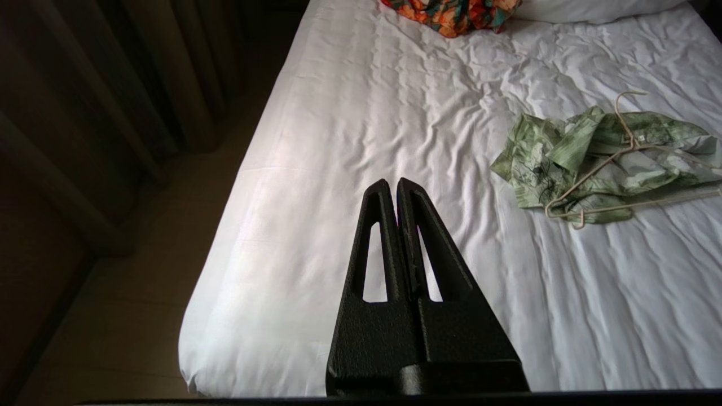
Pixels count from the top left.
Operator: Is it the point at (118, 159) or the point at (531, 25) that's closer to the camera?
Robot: point at (531, 25)
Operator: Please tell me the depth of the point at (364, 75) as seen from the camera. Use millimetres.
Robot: 863
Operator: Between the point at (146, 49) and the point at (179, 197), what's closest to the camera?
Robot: point at (146, 49)
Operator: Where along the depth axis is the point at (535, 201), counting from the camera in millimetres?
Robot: 642
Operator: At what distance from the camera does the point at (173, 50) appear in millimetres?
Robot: 1126
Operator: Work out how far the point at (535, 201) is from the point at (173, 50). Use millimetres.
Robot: 1126
